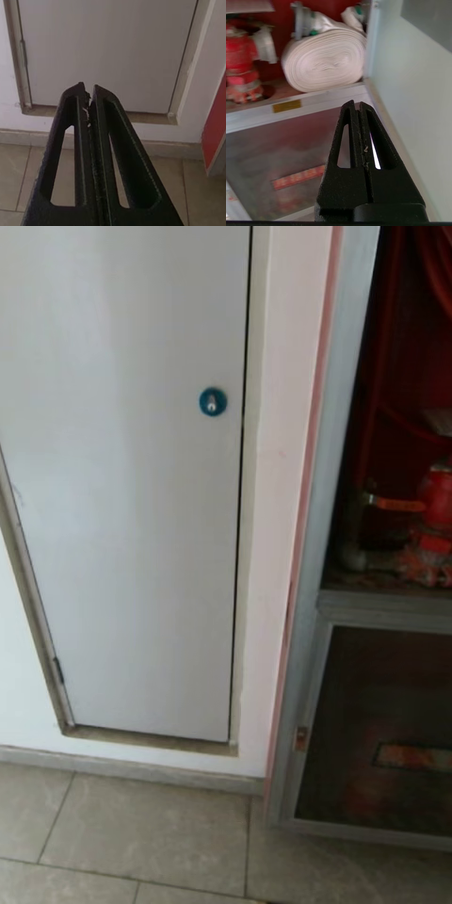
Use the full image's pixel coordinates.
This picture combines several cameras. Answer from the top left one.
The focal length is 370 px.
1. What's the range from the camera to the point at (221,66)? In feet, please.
3.8
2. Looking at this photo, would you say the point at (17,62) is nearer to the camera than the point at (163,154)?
Yes
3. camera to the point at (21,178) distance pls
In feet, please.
4.4
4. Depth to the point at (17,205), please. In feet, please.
4.2
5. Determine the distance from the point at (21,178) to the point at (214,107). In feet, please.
2.4
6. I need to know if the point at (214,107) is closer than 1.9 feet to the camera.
No
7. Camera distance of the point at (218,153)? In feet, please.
3.8
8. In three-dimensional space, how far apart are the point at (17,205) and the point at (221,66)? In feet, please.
2.7
